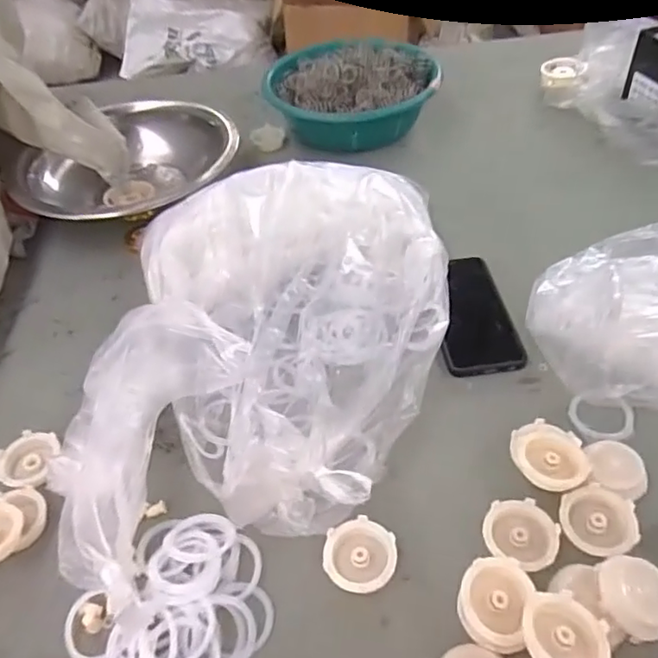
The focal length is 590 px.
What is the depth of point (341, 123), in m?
0.846
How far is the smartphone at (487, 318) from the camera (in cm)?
61.7
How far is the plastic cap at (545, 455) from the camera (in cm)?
47.6
